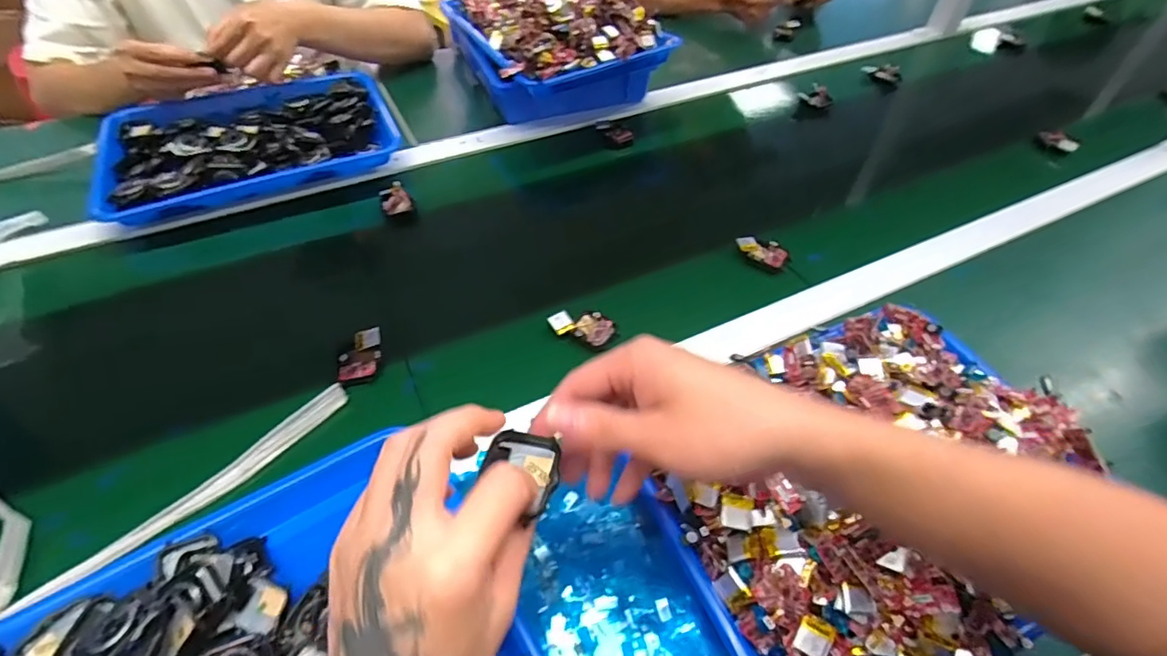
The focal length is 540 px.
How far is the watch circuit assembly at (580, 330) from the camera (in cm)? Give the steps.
Edge pixels: (550, 315), (613, 337)
Real size ≈ 6.5 cm
Apparent size = √((613 - 550)² + (337 - 315)²) = 67 px
Depth = focal length · real size / apparent size = 540 · 6.5 / 67 = 52.4 cm
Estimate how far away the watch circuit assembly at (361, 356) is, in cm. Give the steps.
Edge pixels: (359, 330), (359, 383)
Real size ≈ 4.8 cm
Apparent size = 383 - 330 = 53 px
Depth = focal length · real size / apparent size = 540 · 4.8 / 53 = 48.9 cm
